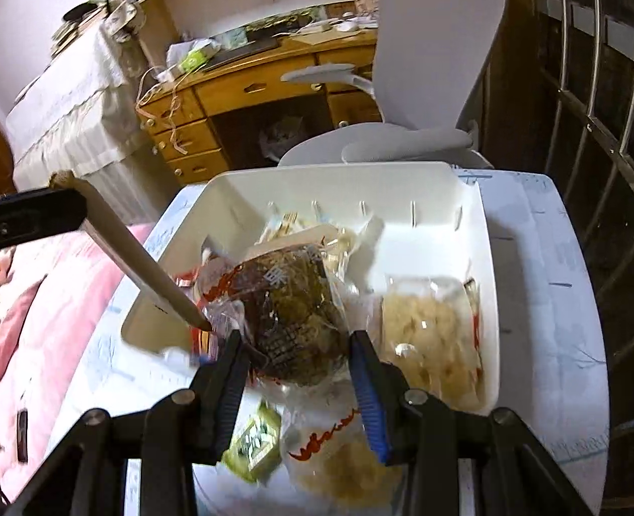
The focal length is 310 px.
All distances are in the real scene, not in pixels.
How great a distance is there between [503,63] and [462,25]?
6.93 inches

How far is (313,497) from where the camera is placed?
0.20m

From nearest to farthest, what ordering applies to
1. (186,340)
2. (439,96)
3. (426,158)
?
(186,340) < (426,158) < (439,96)

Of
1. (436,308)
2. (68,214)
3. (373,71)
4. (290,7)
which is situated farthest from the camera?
(290,7)

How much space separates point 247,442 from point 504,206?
399 mm

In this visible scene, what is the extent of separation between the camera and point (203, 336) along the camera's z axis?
0.942 feet

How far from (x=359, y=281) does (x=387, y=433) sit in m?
0.27

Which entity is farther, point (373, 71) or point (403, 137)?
point (373, 71)

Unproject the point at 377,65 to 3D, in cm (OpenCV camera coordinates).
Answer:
(18.2, -55.5, 75.4)

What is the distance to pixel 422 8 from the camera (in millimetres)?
510

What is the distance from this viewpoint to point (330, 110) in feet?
3.32

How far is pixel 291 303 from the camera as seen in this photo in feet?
0.34

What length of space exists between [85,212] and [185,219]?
0.785ft

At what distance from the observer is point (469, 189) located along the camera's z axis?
283mm

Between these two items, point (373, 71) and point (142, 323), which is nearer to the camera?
point (142, 323)

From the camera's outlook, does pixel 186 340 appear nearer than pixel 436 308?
No

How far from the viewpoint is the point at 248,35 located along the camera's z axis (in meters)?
1.12

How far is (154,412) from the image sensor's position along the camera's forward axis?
0.212 ft

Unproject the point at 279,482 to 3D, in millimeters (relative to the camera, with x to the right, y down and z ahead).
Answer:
(-29, 196, 215)

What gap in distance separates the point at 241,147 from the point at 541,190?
129.7 centimetres

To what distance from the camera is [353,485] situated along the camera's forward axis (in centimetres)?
17.9

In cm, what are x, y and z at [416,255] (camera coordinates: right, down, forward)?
(11.2, -0.3, 33.3)

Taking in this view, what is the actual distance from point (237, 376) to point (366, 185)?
28.4cm
